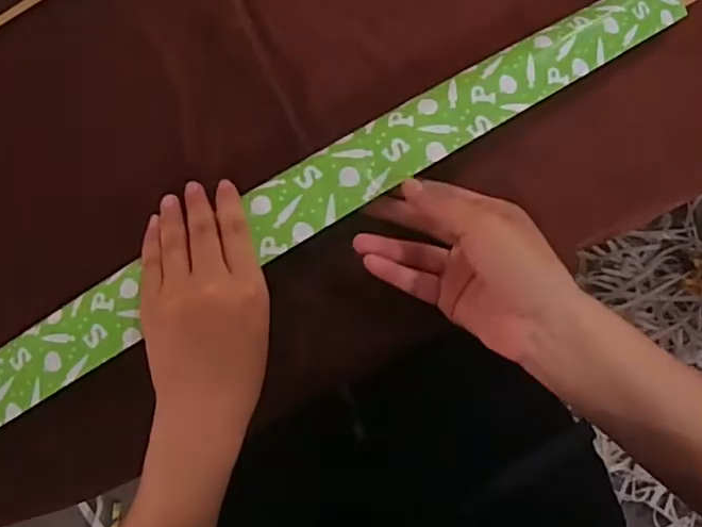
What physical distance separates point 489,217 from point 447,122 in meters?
0.08

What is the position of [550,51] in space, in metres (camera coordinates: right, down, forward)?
(0.133, -0.140, 0.404)

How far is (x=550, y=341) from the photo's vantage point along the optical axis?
0.33 metres

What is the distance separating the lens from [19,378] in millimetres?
367

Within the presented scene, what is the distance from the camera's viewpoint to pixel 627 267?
1153 millimetres

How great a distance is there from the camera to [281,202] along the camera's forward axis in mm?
387

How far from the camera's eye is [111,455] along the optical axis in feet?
1.35

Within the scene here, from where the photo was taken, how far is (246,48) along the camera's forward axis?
0.44 meters

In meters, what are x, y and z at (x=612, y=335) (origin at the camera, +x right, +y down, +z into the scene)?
(0.138, 0.038, 0.326)

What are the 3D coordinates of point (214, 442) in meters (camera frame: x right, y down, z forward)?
(-0.075, 0.098, 0.345)

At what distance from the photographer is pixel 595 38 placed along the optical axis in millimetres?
407

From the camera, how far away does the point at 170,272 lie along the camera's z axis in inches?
14.23

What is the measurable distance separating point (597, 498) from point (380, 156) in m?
0.36

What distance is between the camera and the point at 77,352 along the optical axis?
37.1 cm
